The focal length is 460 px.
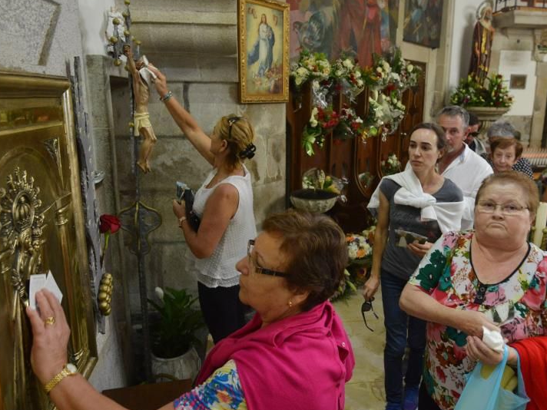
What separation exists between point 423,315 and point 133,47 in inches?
64.3

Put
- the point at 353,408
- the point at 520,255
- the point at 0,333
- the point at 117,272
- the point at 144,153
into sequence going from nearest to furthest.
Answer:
1. the point at 0,333
2. the point at 520,255
3. the point at 144,153
4. the point at 117,272
5. the point at 353,408

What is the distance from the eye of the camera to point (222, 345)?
4.11 ft

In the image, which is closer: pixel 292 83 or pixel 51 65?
pixel 51 65

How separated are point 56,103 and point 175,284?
2211mm

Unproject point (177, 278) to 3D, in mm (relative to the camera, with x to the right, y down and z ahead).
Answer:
(-674, 513, 3235)

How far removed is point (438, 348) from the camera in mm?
1778

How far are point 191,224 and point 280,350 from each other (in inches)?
53.7

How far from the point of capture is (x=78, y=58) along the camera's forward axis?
1466 millimetres

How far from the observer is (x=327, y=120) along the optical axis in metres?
4.52

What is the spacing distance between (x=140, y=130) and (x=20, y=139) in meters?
1.05

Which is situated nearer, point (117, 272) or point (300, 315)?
point (300, 315)

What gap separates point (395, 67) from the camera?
18.5 feet

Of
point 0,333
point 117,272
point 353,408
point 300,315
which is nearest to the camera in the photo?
point 0,333

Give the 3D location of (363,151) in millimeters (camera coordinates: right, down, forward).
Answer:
(1074, -640, 5569)

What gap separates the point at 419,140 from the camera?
8.07 ft

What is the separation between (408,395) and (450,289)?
1377mm

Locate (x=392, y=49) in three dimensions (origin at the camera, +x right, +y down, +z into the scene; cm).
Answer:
(175, -230, 688)

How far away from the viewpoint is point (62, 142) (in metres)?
1.23

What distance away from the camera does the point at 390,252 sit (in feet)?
8.33

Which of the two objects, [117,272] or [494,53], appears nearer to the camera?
[117,272]

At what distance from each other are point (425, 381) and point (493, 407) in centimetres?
43

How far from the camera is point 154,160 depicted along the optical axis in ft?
10.1
